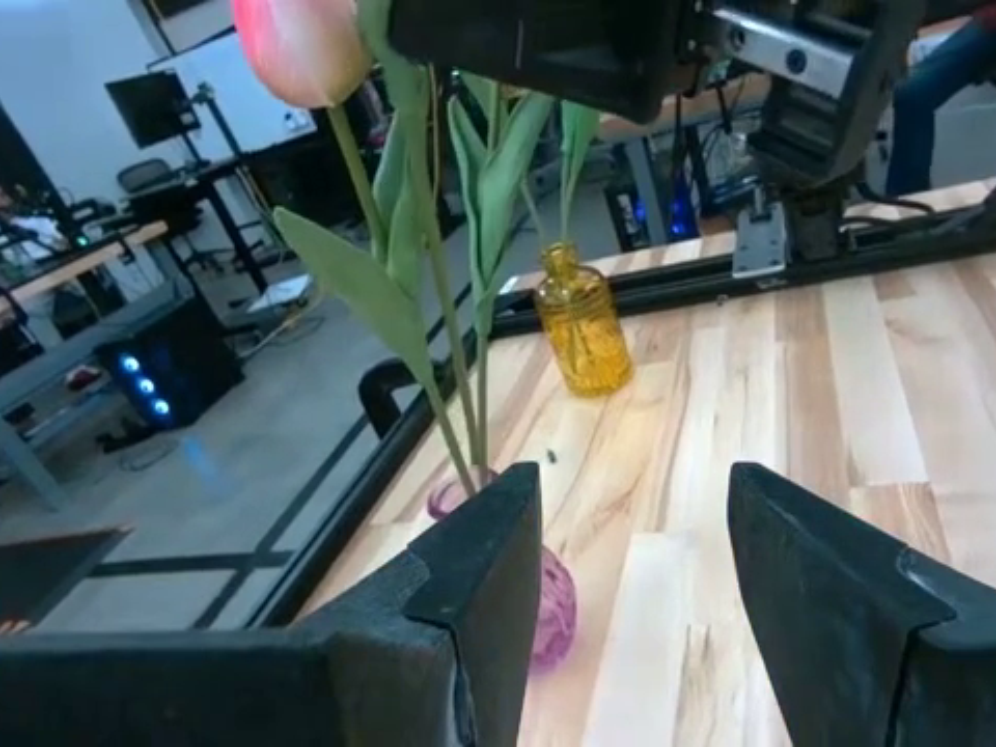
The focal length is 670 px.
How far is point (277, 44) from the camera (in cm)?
17.3
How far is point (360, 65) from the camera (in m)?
0.190
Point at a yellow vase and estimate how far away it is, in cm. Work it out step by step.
Location: (573, 297)
Endpoints: (556, 243), (601, 395)
Span in the image = √((601 − 556)² + (395 − 243)²) = 159 px
Real span ≈ 13.4 cm
Depth = focal length × real span / span in the image = 670 × 13.4 / 159 = 56.5 cm
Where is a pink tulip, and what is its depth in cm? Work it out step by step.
Location: (306, 50)
Endpoints: (245, 53), (370, 53)
Span in the image = 370 − 245 = 125 px
Real span ≈ 3.3 cm
Depth = focal length × real span / span in the image = 670 × 3.3 / 125 = 17.7 cm
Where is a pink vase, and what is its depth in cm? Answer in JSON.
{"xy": [555, 629], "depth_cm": 34.0}
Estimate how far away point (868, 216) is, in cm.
69.4
